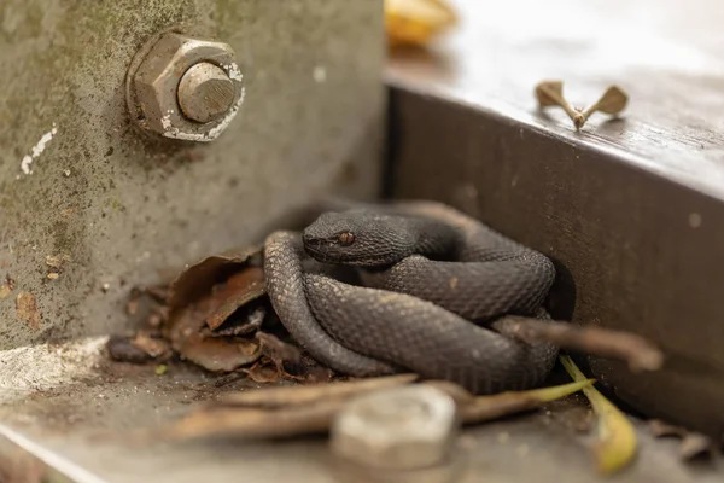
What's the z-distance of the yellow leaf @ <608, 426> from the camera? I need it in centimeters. 31.0cm
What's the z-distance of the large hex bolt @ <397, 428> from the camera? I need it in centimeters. 28.6cm
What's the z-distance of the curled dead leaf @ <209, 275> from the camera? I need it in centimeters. 36.8cm
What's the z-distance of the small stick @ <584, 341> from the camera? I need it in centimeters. 29.5cm
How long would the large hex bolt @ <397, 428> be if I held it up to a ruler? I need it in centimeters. 2.8cm
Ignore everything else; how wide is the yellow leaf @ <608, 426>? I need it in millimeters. 7mm
